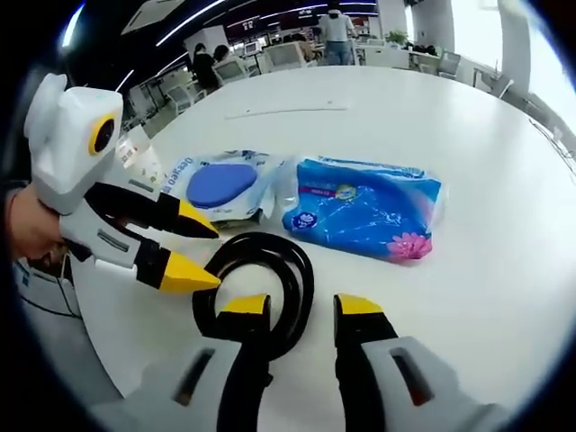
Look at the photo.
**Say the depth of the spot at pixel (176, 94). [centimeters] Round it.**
Around 225 cm.

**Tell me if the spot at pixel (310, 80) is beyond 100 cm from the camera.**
No.

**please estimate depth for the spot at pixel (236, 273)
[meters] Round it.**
Around 0.15 m.

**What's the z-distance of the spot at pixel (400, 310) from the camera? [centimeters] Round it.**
Around 11 cm.

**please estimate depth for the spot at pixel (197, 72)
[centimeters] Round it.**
Around 234 cm.

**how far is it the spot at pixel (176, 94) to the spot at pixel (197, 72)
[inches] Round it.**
Around 22 in.

